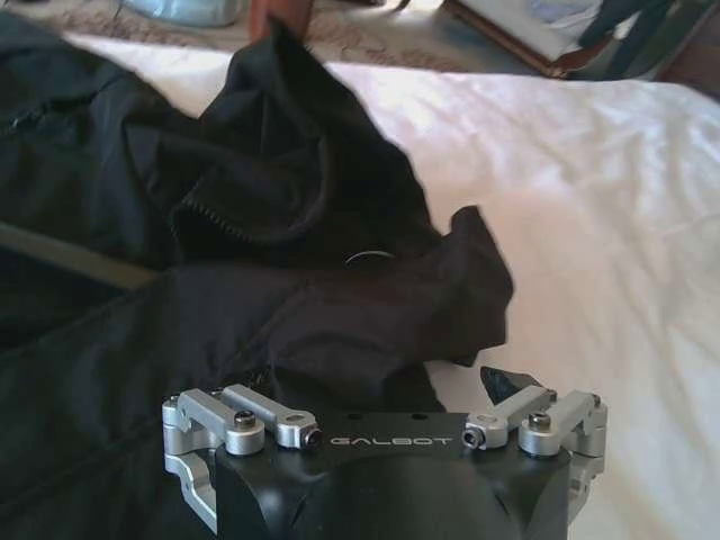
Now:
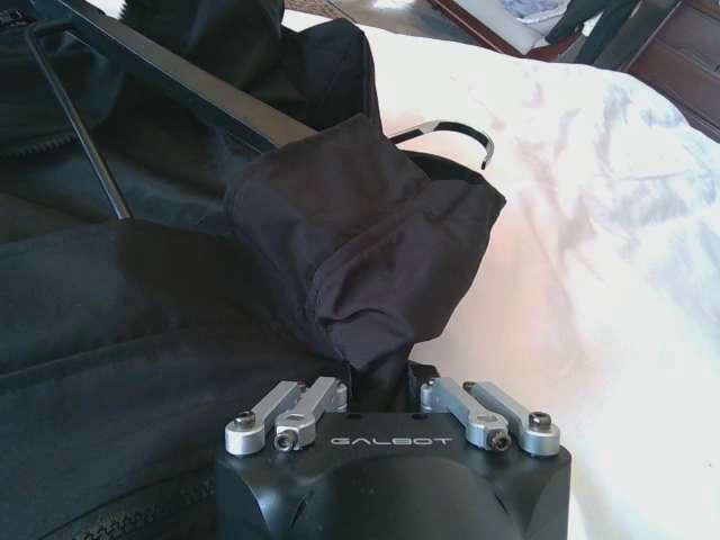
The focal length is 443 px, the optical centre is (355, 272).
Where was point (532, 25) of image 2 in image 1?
[562, 30]
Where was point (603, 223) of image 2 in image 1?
[699, 281]
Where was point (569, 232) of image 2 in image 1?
[668, 300]
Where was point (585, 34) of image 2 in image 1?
[620, 36]
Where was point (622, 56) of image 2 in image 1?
[658, 56]
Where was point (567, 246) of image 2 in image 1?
[667, 318]
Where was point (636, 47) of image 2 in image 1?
[673, 47]
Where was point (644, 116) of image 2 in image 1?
[705, 132]
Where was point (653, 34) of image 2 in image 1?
[693, 30]
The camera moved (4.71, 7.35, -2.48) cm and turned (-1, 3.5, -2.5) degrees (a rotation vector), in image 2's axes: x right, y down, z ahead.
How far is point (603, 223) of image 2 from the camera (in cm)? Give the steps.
In image 1: (699, 281)
Lens distortion: small
Without the rotation = (699, 281) rotated by (1, -3.5, 2.5) degrees = (657, 287)
Shift in y = 287 − 223 = 64 px
Pixels from centre = 287 − 272 = 15 px
Depth = (focal length × move down − pixels from centre × move ahead) ÷ shift = (443 × 7.35 − 15 × (-2.48)) ÷ 64 = (3256.05 − (-37.2)) ÷ 64 = 3293.25 ÷ 64 = 51.5 cm
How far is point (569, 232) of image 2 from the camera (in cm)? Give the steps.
In image 1: (668, 300)
Lens distortion: small
Without the rotation = (668, 300) rotated by (1, -3.5, 2.5) degrees = (627, 304)
Shift in y = 304 − 232 = 72 px
Pixels from centre = 304 − 272 = 32 px
Depth = (focal length × move down − pixels from centre × move ahead) ÷ shift = (443 × 7.35 − 32 × (-2.48)) ÷ 72 = (3256.05 − (-79.36)) ÷ 72 = 3335.41 ÷ 72 = 46.3 cm
